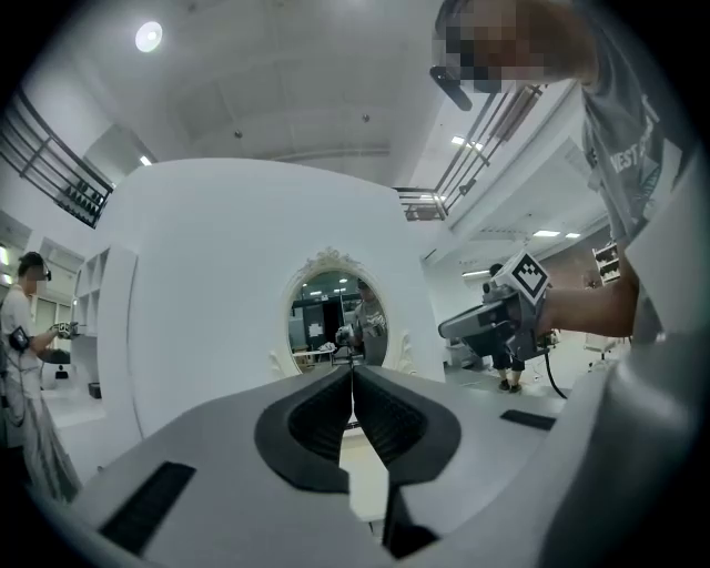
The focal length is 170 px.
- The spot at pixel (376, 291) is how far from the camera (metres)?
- About 0.755 m
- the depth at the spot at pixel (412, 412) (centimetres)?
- About 6.2 cm
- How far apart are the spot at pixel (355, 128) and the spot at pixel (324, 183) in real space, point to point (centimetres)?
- About 398.4 cm
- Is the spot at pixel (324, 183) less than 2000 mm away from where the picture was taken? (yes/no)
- Yes
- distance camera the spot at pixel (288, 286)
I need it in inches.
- About 28.0 in
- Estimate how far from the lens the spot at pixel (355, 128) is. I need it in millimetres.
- About 3257 mm
